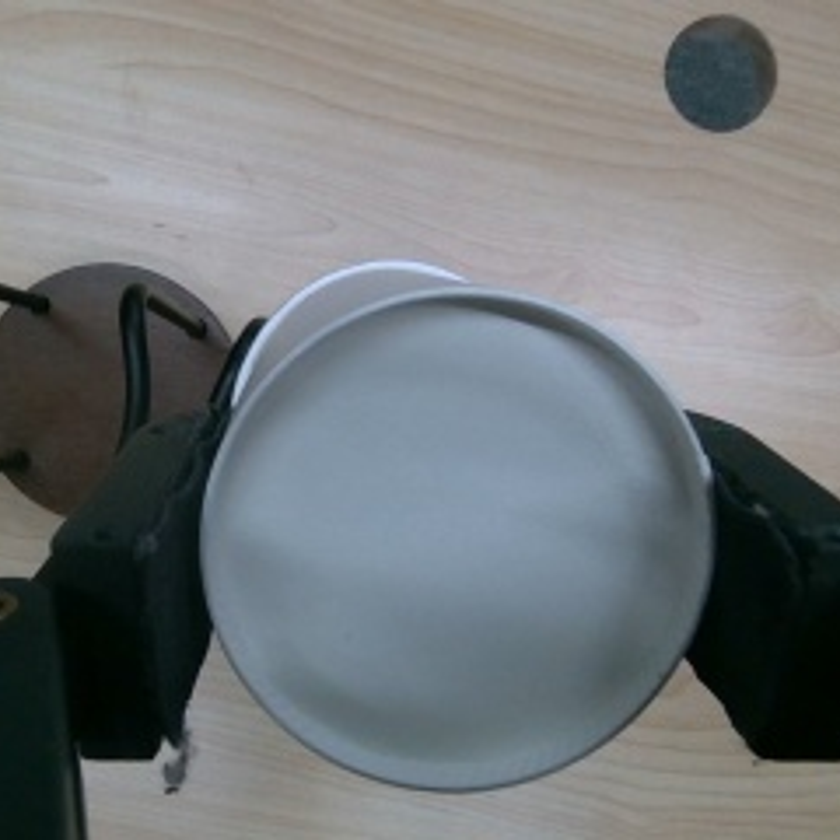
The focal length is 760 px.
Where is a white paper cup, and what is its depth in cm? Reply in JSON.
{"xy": [460, 533], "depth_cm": 8.0}
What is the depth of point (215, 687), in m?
0.331
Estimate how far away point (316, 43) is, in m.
0.319
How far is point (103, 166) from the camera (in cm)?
31.9
